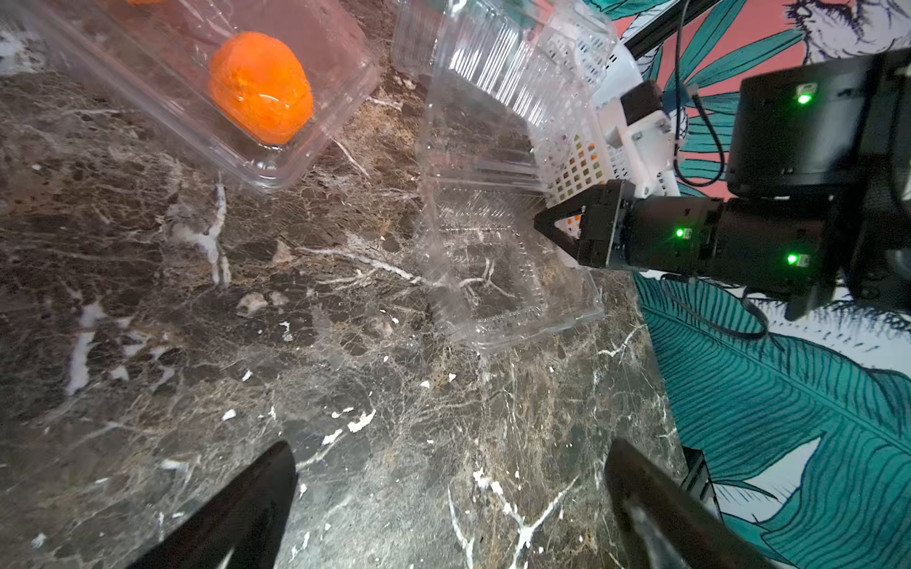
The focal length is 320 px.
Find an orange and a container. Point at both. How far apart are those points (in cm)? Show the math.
Orange: pixel (257, 81), depth ≈ 18.7 cm
Container: pixel (147, 48), depth ≈ 19.2 cm
Offset across the image ≈ 7.4 cm
Depth offset = 19.2 − 18.7 = 0.5 cm
Total distance = √(offset across the image² + depth offset²) = √(7.4² + 0.5²) = 7.4 cm
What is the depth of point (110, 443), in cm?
14.6
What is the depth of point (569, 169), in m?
0.389
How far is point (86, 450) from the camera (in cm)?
14.2
